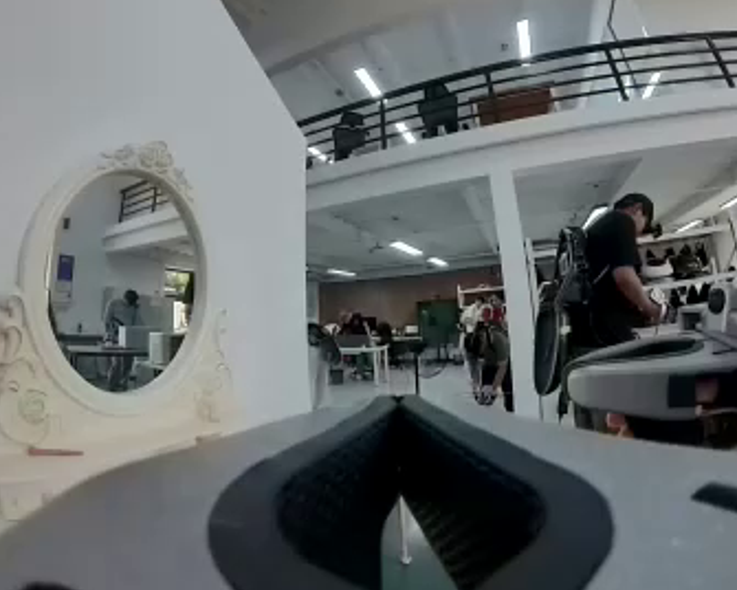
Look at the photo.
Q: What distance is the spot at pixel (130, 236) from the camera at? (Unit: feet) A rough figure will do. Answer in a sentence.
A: That's 3 ft.
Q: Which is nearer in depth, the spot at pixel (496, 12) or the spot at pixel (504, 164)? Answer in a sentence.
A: That's the spot at pixel (504, 164).
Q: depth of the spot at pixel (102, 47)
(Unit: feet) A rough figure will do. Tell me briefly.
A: 2 ft, roughly.
